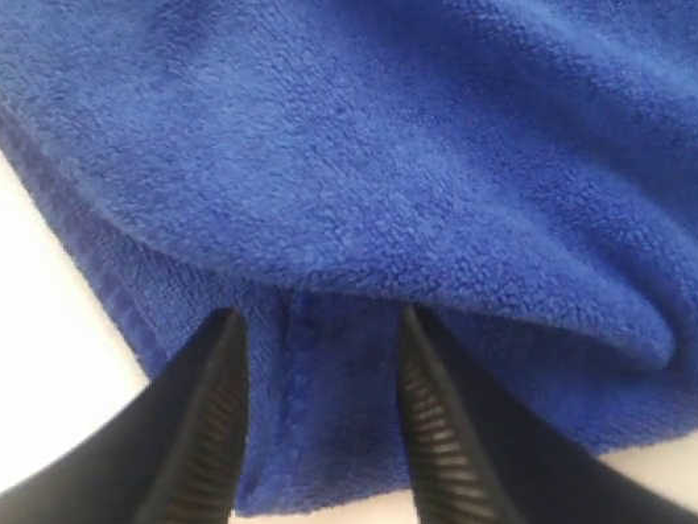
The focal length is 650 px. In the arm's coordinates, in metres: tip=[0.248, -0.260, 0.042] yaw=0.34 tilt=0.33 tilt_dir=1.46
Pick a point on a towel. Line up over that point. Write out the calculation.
Towel: at (312, 112)
Where the gripper would land: (316, 347)
Offset right in the image: about -0.002 m
Offset up in the image: about 0.044 m
Image right, in the arm's axes = (cos(yaw), sin(yaw)) = (cos(0.34), sin(0.34)) = (0.943, 0.333)
Image up, in the arm's axes = (-sin(yaw), cos(yaw)) = (-0.333, 0.943)
Move = offset right * image right + offset up * image up = -0.002 * (0.943, 0.333) + 0.044 * (-0.333, 0.943) = (-0.017, 0.041) m
New position = tip + move = (0.248, -0.260) + (-0.017, 0.041) = (0.231, -0.219) m
Distance to move = sqrt((-0.017)^2 + 0.041^2) = 0.044 m
Lined up before the move (within 0.02 m)? 0.044 >= 0.02, so no
